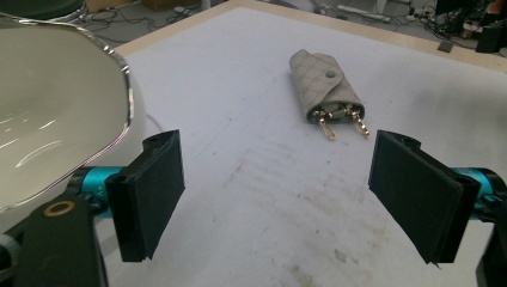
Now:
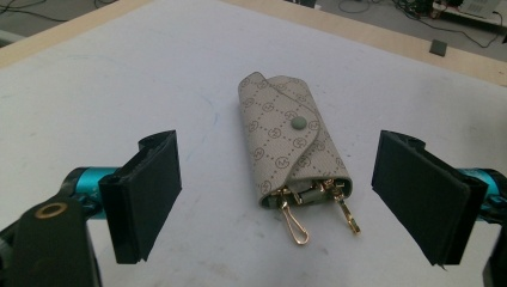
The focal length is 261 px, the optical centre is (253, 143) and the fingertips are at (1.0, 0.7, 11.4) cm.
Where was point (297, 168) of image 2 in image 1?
[329, 96]
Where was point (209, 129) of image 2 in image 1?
[270, 85]
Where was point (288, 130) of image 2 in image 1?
[324, 78]
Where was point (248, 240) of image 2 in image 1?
[299, 136]
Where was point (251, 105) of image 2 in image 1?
[299, 67]
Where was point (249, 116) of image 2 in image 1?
[298, 73]
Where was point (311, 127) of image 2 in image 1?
[338, 76]
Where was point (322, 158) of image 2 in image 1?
[345, 92]
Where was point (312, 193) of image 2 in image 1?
[339, 111]
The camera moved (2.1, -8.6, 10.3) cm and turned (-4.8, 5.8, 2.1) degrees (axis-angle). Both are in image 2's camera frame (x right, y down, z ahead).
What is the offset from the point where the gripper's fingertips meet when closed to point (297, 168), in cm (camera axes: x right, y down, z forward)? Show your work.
Match in image 1: (329, 96)
Lens distortion: small
Without the rotation = (329, 96) rotated by (4.8, -5.8, -2.1) degrees = (300, 72)
Disparity in y = 72 - 168 = -96 px
Pixels from centre = 72 - 143 = -71 px
Depth = (focal length * move down - pixels from centre * move ahead) / disparity = (261 * (-8.6) - (-71) * 10.3) / (-96) = (-2244.6 - (-731.3)) / (-96) = -1513.3 / (-96) = 15.8 cm
Right of the camera = (x - centre x) * depth / focal length = (297 - 253) * 15.8 / 261 = 2.7 cm
Down from the camera = (y - centre y) * depth / focal length = (168 - 143) * 15.8 / 261 = 1.5 cm
Offset = (right, down, depth) - fingertips = (2.7, 1.5, 15.8) - (1.0, 0.7, 11.4) = (1.7, 0.8, 4.4) cm
Between the fingers? no
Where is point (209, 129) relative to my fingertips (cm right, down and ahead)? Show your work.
Match in image 1: (270, 85)
Lens distortion: small
Without the rotation = (270, 85) rotated by (4.8, -5.8, -2.1) degrees = (241, 62)
Disparity in y = 62 - 129 = -67 px
Pixels from centre = 62 - 143 = -81 px
Depth = (focal length * move down - pixels from centre * move ahead) / disparity = (261 * (-8.6) - (-81) * 10.3) / (-67) = (-2244.6 - (-834.3)) / (-67) = -1410.3 / (-67) = 21.0 cm
Right of the camera = (x - centre x) * depth / focal length = (209 - 253) * 21.0 / 261 = -3.5 cm
Down from the camera = (y - centre y) * depth / focal length = (129 - 143) * 21.0 / 261 = -1.1 cm
Offset = (right, down, depth) - fingertips = (-3.5, -1.1, 21.0) - (1.0, 0.7, 11.4) = (-4.5, -1.8, 9.6) cm
Between the fingers? no
